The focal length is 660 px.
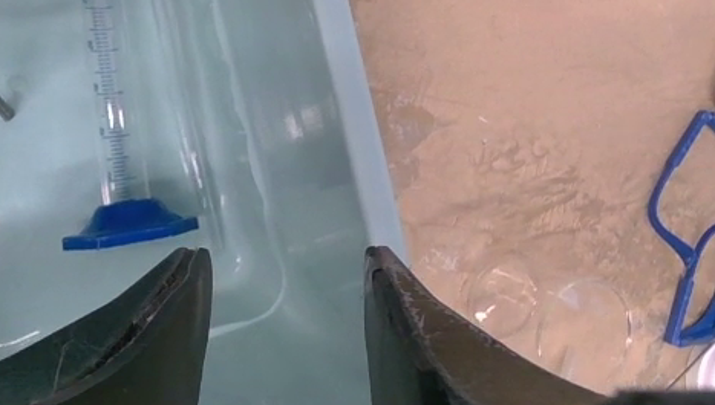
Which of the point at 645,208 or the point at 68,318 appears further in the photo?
the point at 645,208

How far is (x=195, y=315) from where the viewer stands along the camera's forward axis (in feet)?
0.415

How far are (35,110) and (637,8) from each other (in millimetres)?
352

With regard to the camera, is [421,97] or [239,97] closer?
[239,97]

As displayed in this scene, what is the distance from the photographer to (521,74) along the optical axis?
1.258 ft

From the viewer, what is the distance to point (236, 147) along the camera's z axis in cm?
31.0

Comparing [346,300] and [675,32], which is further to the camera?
[675,32]

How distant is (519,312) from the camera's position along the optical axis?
400 mm

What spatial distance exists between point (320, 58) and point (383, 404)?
11.2 cm

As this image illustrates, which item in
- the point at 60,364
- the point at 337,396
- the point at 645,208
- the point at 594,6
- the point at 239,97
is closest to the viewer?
the point at 60,364

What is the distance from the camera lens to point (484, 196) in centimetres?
38.3

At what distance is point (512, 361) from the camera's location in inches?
3.39

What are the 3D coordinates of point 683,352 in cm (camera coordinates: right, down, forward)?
(21.3, 9.7, 45.1)

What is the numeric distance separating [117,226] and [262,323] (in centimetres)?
7.6

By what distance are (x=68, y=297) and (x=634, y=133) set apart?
0.340 m

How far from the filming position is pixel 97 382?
0.238 ft

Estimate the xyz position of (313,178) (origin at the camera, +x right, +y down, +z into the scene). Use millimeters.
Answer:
(-16, -9, 230)

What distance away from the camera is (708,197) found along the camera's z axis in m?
0.446

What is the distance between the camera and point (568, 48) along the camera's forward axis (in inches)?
15.49

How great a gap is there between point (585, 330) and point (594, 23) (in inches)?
7.41

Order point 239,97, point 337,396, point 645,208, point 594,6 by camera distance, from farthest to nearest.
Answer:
point 645,208 → point 594,6 → point 239,97 → point 337,396

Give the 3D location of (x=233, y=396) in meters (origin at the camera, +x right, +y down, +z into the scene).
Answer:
(-0.045, 0.069, 0.240)

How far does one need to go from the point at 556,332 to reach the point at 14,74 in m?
0.332
